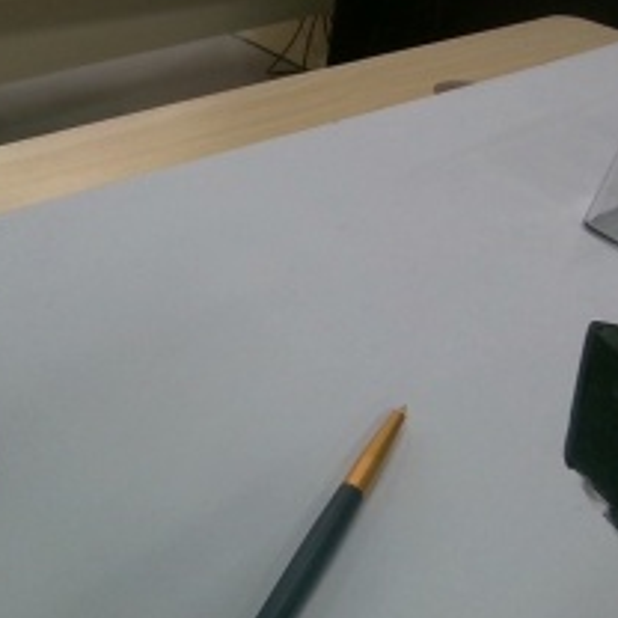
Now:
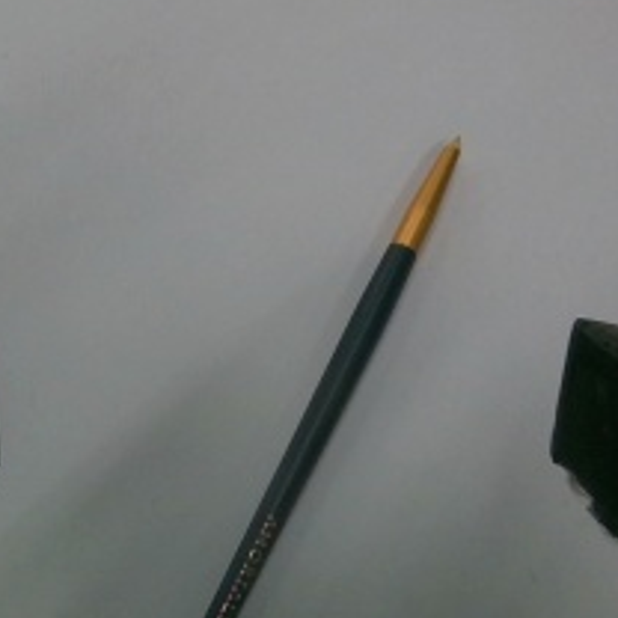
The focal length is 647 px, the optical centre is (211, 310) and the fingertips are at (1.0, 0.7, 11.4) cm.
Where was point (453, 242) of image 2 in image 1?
[397, 492]
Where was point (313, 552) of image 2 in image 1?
out of view
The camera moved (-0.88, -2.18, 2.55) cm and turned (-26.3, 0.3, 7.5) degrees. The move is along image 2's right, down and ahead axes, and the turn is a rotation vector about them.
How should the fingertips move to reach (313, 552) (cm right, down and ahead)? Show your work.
Match in image 1: out of view, so can't triangulate
Depth ~ 13.7 cm
Right of the camera = (x - centre x) * depth / focal length = (313 - 211) * 13.7 / 647 = 2.2 cm
Down from the camera = (y - centre y) * depth / focal length = (552 - 310) * 13.7 / 647 = 5.1 cm
Offset = (right, down, depth) - fingertips = (2.2, 5.1, 13.7) - (1.0, 0.7, 11.4) = (1.2, 4.4, 2.3) cm
Between the fingers? no
